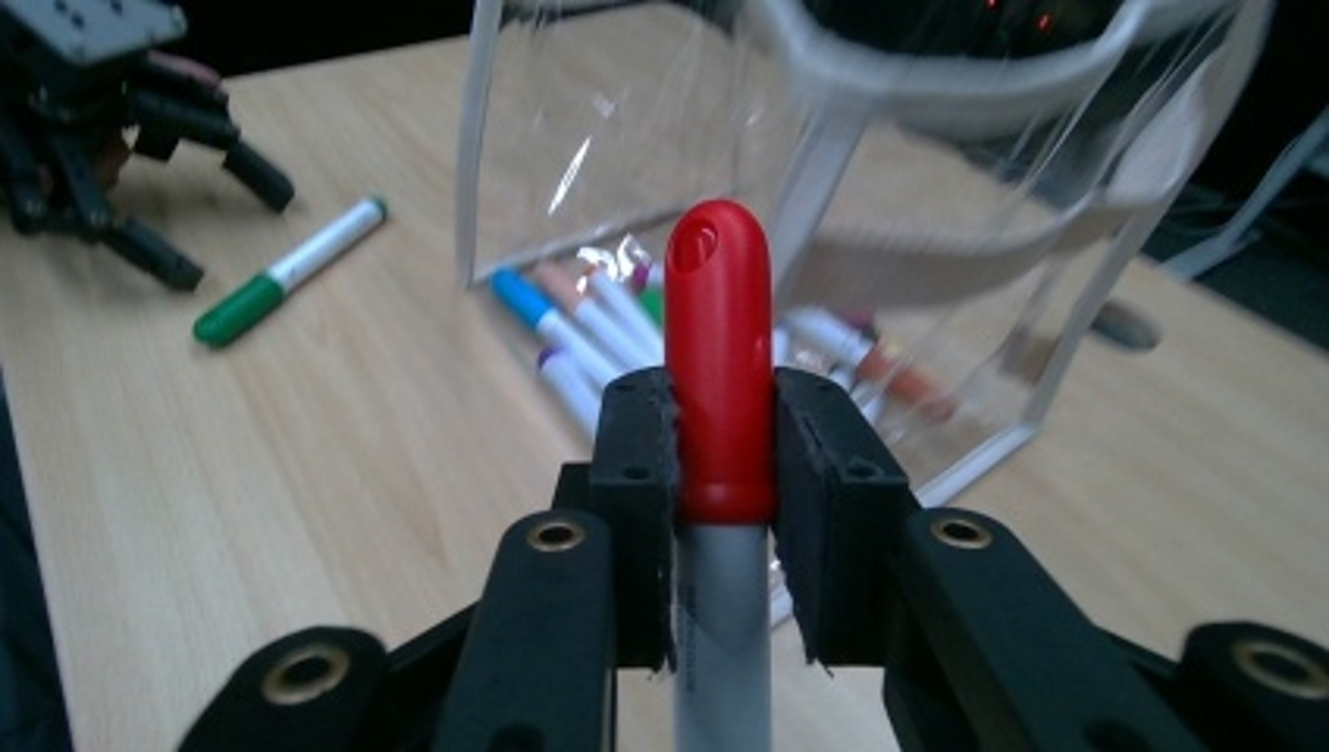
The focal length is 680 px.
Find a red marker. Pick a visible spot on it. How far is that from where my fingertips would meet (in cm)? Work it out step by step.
Where the fingertips would meet: pixel (717, 416), depth ≈ 11.2 cm
Red marker: pixel (716, 258), depth ≈ 10.2 cm
Ahead = object depth − fingertip depth = 10.2 − 11.2 = -1.0 cm
Right of the fingertips ≈ -0.1 cm
Down from the fingertips ≈ -2.4 cm
Distance = √(ahead² + right² + down²) = √((-1.0)² + (-0.1)² + (-2.4)²) = 2.6 cm
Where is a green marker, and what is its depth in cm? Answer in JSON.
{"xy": [242, 308], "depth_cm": 33.4}
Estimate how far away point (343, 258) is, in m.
0.39
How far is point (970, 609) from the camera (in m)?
0.06
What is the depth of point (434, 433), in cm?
30.8
